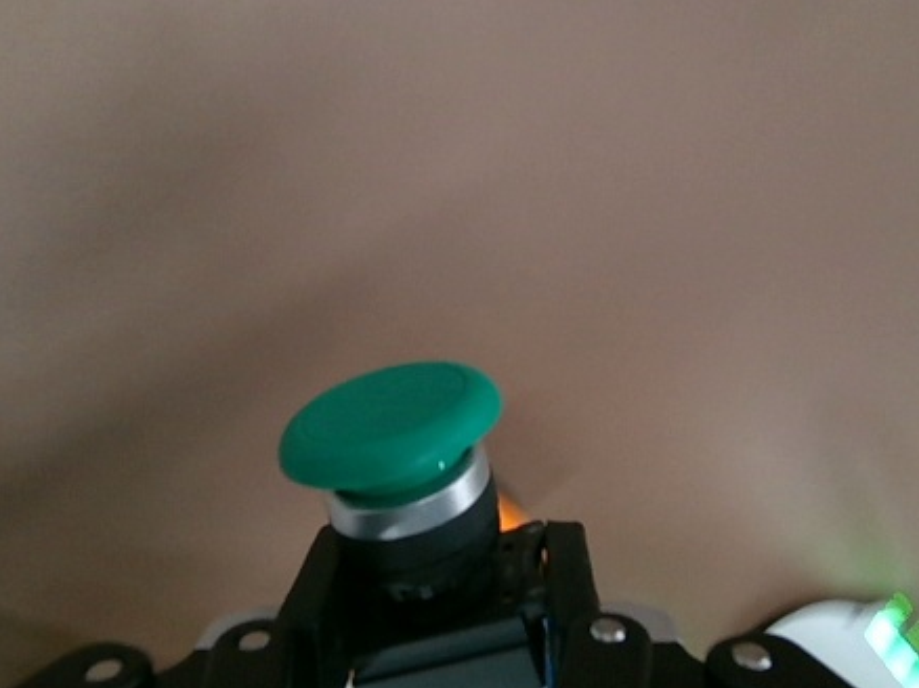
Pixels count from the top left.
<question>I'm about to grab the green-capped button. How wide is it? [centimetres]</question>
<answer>3.4 centimeters</answer>
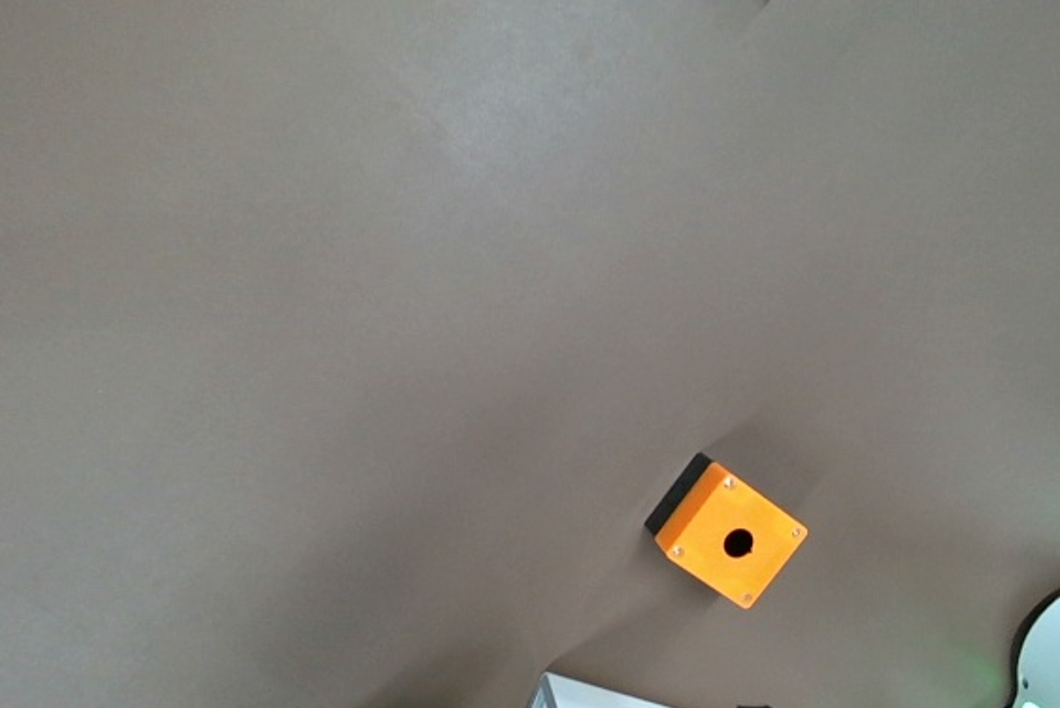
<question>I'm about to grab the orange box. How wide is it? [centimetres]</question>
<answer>9.6 centimeters</answer>
